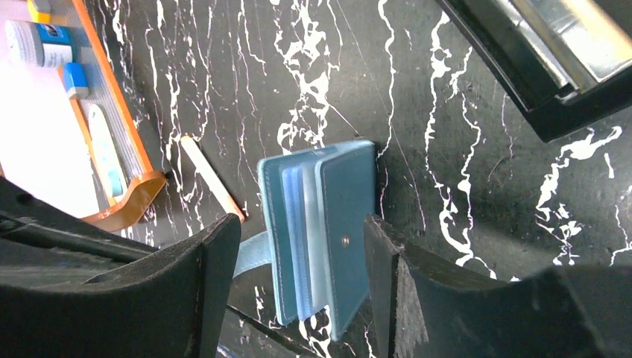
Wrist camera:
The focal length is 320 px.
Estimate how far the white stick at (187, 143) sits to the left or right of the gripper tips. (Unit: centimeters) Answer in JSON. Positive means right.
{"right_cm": -13.5}
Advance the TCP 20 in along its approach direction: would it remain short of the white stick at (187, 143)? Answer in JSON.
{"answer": false}
